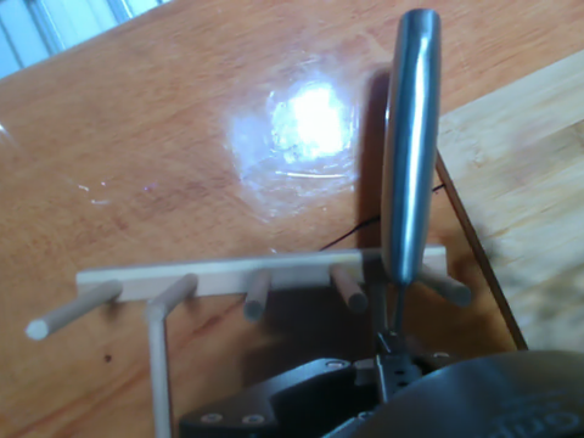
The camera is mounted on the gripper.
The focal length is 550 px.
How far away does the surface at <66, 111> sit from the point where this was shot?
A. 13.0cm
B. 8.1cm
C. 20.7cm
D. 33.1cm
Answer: D
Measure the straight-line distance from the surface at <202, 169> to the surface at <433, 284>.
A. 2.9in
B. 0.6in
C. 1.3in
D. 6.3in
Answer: D
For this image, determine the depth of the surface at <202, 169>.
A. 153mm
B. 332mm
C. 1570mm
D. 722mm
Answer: B
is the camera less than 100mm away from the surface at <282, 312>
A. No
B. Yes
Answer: A
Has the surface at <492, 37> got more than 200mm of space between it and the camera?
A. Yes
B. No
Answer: A
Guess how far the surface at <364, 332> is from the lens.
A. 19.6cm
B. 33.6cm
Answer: B
